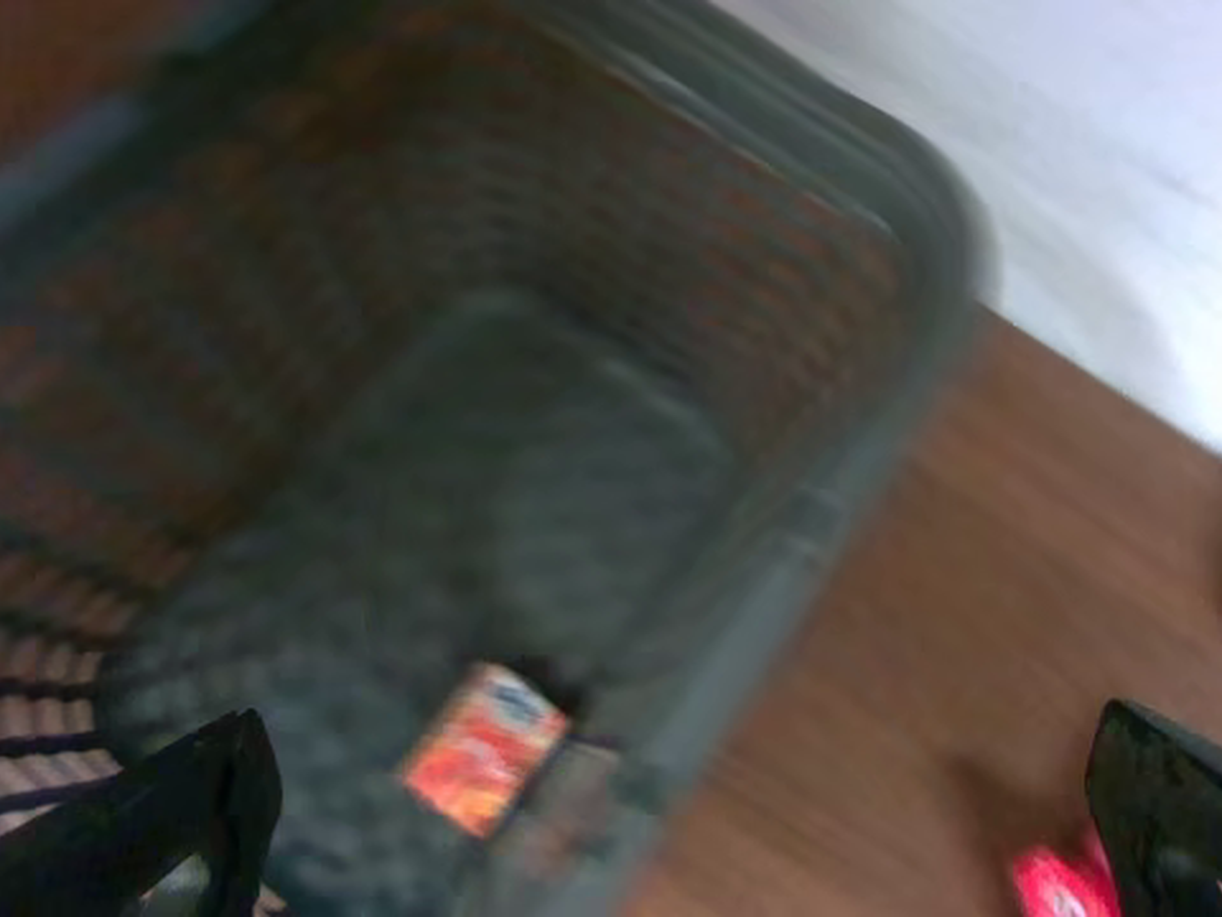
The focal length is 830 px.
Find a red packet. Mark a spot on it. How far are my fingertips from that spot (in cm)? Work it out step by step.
Where the fingertips would meet: at (681, 754), depth ~ 9.5 cm
Red packet: at (487, 747), depth ~ 42.7 cm
Forward = object depth - fingertip depth = 42.7 - 9.5 = 33.2 cm
Right of the fingertips ~ -10.4 cm
Down from the fingertips ~ 11.4 cm
Distance = sqrt(forward**2 + right**2 + down**2) = sqrt(33.2**2 + (-10.4)**2 + 11.4**2) = 36.6 cm
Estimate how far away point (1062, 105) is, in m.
0.500
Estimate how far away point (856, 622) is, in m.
0.546
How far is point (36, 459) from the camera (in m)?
0.340
